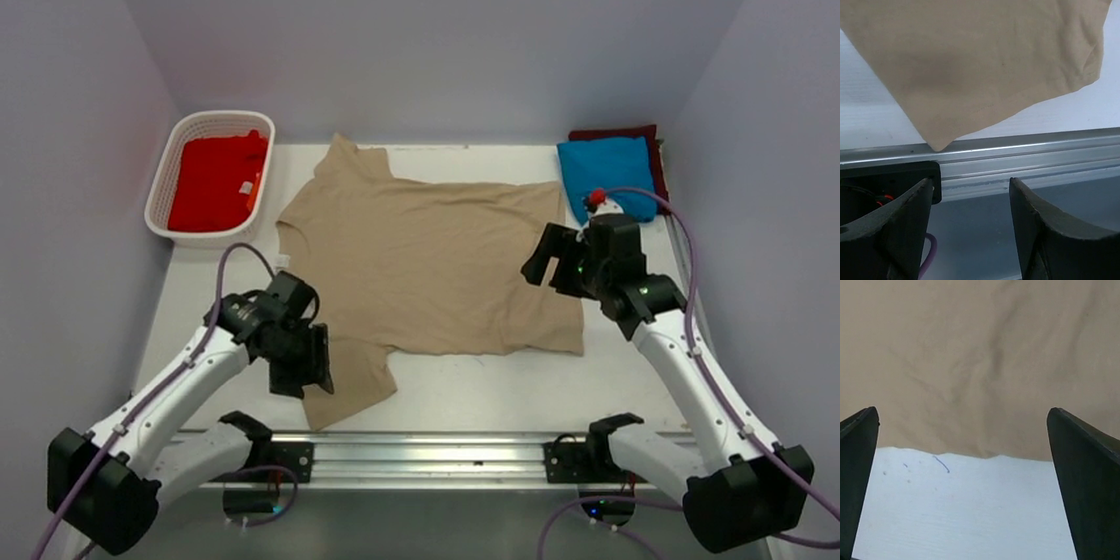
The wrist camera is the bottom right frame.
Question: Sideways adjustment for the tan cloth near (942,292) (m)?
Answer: 0.022 m to the left.

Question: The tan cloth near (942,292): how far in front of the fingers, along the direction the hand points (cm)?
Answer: About 19.2 cm.

